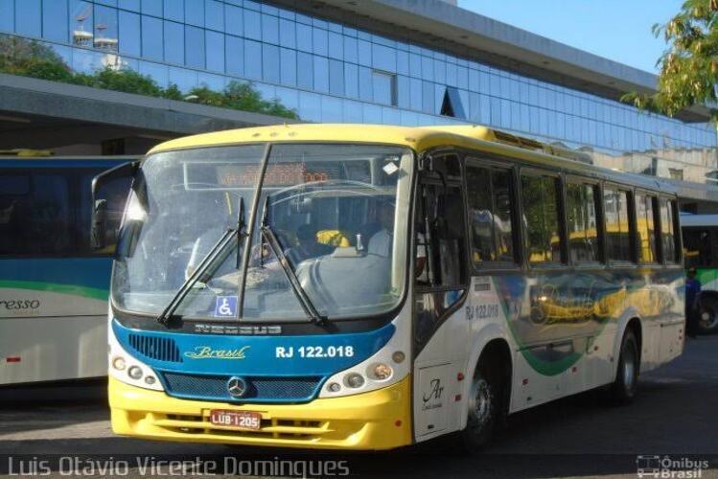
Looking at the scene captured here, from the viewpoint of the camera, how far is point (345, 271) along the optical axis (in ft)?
26.3

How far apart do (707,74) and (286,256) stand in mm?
10529

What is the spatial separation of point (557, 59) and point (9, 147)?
103 feet

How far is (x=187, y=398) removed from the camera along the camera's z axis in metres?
8.12

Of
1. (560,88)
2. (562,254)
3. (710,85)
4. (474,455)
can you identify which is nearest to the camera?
(474,455)

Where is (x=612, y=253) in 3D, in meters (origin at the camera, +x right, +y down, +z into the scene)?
(2.98, 0.16, 12.96)

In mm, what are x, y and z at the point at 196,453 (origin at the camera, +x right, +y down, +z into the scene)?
(-1426, 1875, 9617)

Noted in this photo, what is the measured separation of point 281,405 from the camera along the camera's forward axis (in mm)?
7871

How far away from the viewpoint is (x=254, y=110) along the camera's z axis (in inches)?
1383

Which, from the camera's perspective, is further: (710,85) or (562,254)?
(710,85)

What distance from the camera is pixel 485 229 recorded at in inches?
383

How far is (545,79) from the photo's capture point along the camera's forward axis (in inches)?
2223

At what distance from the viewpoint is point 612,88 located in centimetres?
6150

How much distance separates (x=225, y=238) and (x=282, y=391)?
1263 mm

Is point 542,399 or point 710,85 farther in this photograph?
point 710,85

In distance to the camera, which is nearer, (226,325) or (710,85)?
(226,325)

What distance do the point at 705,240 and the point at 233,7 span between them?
1775cm

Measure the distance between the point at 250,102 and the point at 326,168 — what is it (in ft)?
91.1

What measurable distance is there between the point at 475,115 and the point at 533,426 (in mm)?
40023

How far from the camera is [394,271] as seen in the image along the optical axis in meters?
8.01

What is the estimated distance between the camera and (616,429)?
37.3 ft

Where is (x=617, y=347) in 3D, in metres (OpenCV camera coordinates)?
(3.09, 1.29, 13.12)

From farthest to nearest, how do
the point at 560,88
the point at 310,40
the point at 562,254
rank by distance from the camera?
the point at 560,88, the point at 310,40, the point at 562,254
